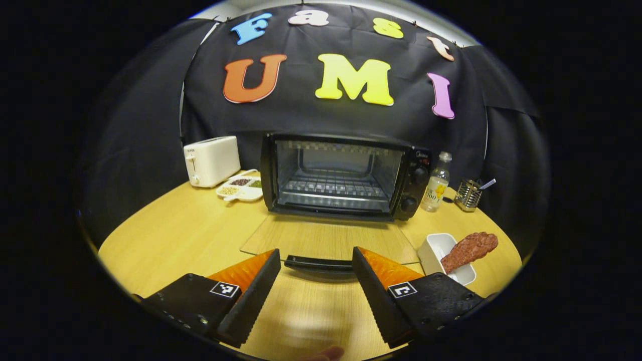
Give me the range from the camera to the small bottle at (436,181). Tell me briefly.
Roughly 33.5 centimetres from the viewpoint.
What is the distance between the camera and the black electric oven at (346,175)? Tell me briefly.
About 48.5 centimetres.
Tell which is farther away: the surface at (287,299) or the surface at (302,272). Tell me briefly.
Farther: the surface at (302,272)
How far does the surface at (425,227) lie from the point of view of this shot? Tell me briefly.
30.4 centimetres.
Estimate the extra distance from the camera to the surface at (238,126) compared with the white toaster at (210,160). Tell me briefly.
Roughly 18.0 centimetres.
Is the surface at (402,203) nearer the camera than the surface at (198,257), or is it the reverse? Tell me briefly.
The surface at (198,257) sits closer.
